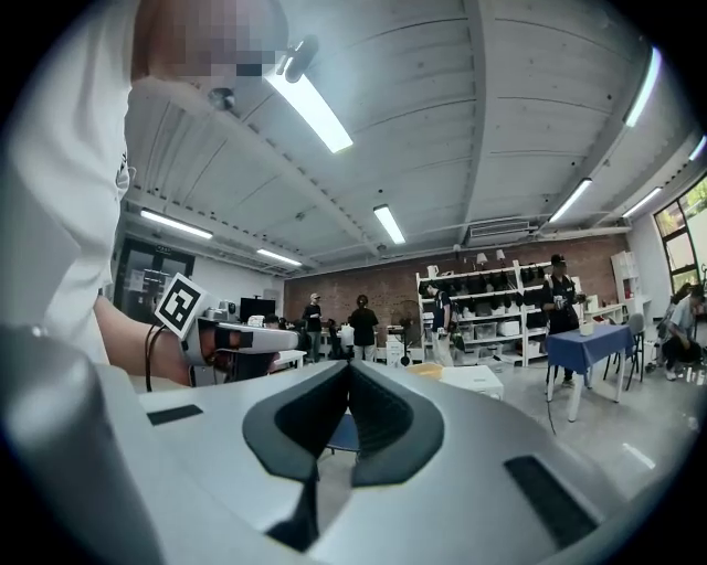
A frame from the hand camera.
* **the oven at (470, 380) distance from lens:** 55 centimeters
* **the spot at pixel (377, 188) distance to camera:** 218 centimeters
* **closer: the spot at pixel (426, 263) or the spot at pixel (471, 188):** the spot at pixel (471, 188)
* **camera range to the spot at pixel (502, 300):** 256 centimeters
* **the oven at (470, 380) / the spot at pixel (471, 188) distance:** 245 centimeters
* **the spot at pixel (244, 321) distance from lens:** 413 centimeters
